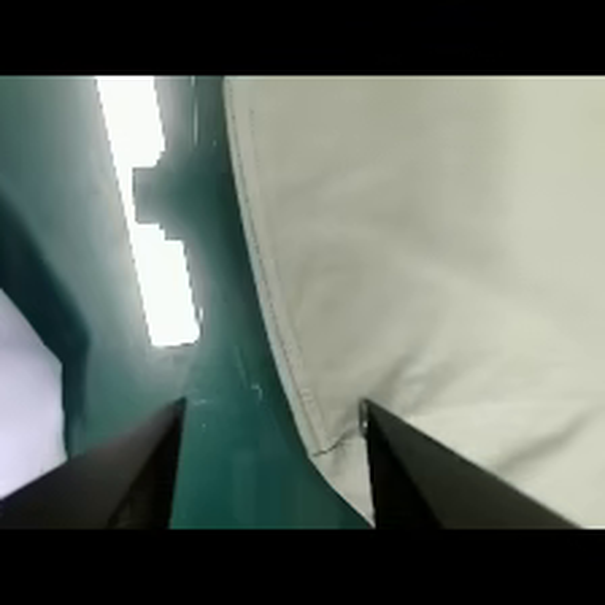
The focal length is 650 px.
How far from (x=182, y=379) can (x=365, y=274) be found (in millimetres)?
90

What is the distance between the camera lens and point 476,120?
246 millimetres

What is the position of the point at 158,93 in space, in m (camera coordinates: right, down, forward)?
(-0.045, -0.080, 0.236)

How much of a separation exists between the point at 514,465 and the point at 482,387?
0.154 feet

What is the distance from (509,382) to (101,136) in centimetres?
19.9

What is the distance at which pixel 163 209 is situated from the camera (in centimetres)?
25.1

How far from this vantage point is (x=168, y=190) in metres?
0.249

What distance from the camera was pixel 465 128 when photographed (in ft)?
0.809

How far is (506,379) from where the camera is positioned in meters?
0.288

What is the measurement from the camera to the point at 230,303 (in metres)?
0.267

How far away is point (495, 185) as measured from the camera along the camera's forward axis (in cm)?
25.6

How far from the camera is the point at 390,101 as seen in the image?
9.48 inches

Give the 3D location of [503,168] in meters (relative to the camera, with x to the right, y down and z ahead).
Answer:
(0.087, -0.056, 0.253)

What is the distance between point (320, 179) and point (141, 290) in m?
0.084

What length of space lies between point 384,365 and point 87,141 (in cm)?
15.1

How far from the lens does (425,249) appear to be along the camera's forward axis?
0.263 meters

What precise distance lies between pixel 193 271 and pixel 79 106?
0.074m

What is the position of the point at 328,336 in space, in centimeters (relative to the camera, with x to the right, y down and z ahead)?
(1.9, 1.0, 27.4)
